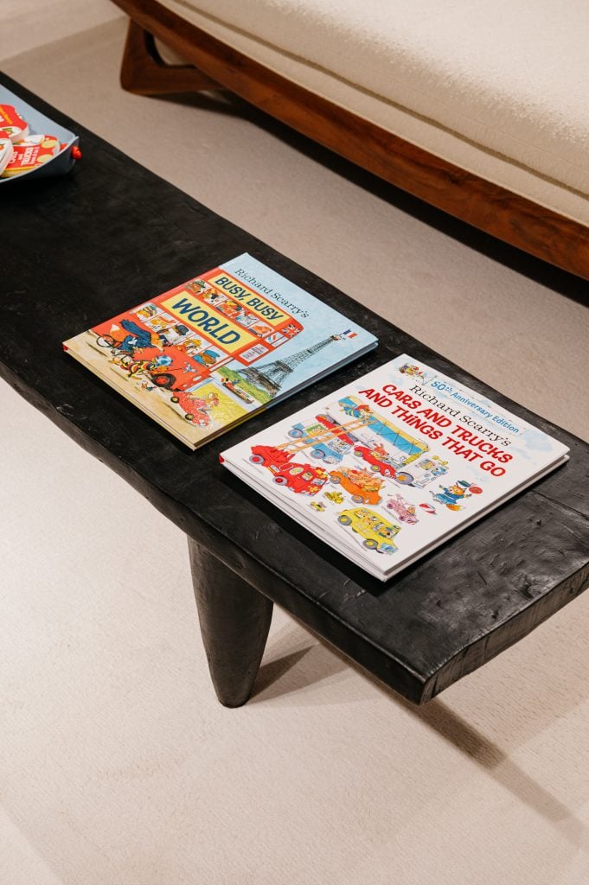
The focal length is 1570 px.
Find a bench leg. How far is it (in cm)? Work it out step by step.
Pixel: (228, 625)
Endpoints: (191, 538), (245, 703)
Span in pixels = sqrt((245 - 191)^2 + (703 - 538)^2) = 174 px
True span: about 21.7 cm
Distance from the camera = focal length * true span / span in pixels = 1570 * 21.7 / 174 = 195.8 cm
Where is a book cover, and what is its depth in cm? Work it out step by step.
Pixel: (393, 463)
Endpoints: (228, 468), (563, 447)
Span in pixels = sqrt((563 - 228)^2 + (468 - 447)^2) = 336 px
True span: about 38.2 cm
Distance from the camera = focal length * true span / span in pixels = 1570 * 38.2 / 336 = 178.5 cm
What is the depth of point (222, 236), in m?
2.164
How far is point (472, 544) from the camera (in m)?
1.713
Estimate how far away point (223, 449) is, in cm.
182.4
